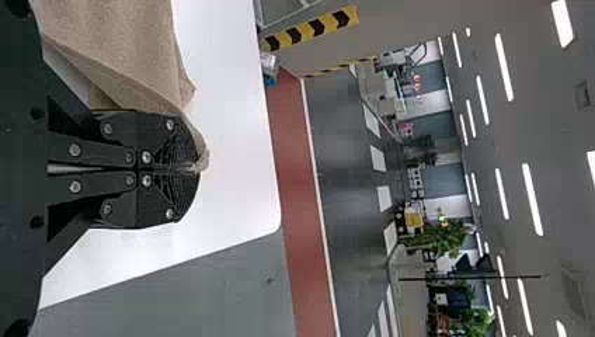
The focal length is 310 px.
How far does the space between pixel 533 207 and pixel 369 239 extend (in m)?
2.926

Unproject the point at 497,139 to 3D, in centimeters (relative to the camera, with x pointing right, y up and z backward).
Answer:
(462.8, 64.9, -716.2)

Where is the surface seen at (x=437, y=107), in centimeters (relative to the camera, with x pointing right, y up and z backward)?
(600.4, 265.5, -1349.5)

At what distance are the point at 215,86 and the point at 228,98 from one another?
3.1 cm

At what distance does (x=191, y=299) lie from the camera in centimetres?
137.7

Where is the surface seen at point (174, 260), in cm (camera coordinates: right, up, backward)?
(-14.1, -10.3, -33.5)

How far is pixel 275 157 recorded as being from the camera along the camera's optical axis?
2449mm

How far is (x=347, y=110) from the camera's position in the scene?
17.059 ft

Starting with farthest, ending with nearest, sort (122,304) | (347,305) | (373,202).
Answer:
(373,202), (347,305), (122,304)

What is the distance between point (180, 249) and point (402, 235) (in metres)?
8.785

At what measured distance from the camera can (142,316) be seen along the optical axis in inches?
44.97

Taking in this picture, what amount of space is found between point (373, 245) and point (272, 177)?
5.108 meters

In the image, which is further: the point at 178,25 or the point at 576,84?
the point at 576,84

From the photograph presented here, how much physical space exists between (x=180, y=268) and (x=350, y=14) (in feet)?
6.428

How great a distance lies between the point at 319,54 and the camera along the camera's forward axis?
2.637 m

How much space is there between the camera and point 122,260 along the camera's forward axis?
0.283 m

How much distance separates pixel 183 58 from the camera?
40.8 centimetres

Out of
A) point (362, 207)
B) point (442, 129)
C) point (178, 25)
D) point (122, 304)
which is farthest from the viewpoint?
point (442, 129)

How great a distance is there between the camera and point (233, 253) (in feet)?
5.616

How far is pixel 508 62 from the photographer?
5.374m

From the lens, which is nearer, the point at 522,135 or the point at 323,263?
the point at 323,263

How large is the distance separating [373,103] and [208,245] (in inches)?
305.57
